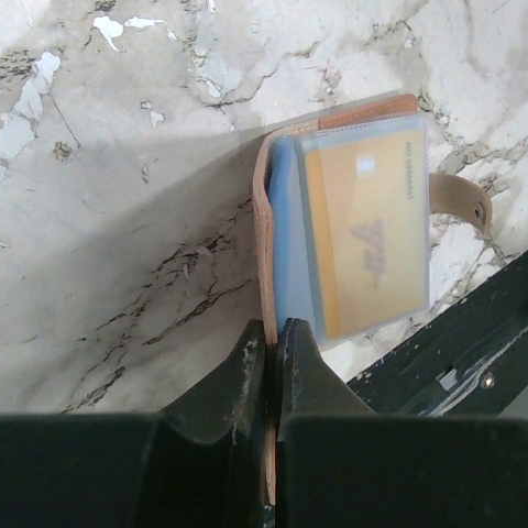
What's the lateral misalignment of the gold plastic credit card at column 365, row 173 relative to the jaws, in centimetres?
3.3 centimetres right
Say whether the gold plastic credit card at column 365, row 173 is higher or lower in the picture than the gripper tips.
higher
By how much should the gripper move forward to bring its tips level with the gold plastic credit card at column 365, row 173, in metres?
0.071 metres
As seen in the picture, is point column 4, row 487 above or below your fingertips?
below
